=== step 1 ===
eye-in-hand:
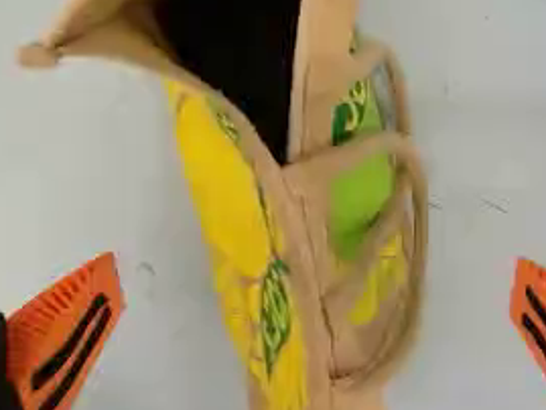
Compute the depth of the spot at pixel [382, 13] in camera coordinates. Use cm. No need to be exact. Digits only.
51

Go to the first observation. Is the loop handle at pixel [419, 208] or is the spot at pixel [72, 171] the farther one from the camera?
spot at pixel [72, 171]

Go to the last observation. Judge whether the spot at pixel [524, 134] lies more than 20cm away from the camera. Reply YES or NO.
YES

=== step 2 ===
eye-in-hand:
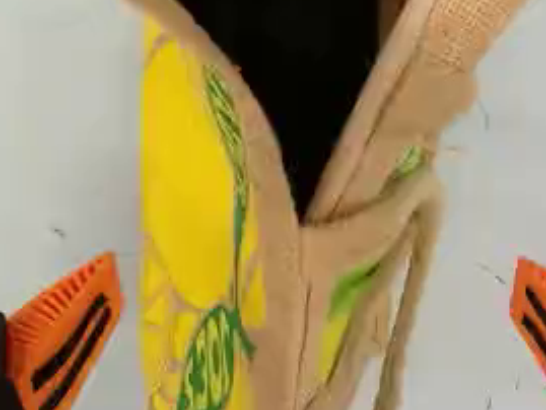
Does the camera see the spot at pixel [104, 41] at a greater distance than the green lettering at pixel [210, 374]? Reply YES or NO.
YES

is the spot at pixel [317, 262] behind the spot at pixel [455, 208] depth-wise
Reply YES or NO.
NO

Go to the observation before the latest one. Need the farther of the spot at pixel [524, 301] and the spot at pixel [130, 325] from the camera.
spot at pixel [130, 325]

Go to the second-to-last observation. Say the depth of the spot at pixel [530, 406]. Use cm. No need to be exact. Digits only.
63

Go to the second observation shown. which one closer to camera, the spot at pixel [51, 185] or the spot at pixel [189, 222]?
spot at pixel [189, 222]

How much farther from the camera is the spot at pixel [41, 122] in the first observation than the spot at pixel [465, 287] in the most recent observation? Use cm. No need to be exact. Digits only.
9

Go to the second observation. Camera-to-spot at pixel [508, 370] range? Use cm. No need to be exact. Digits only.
51

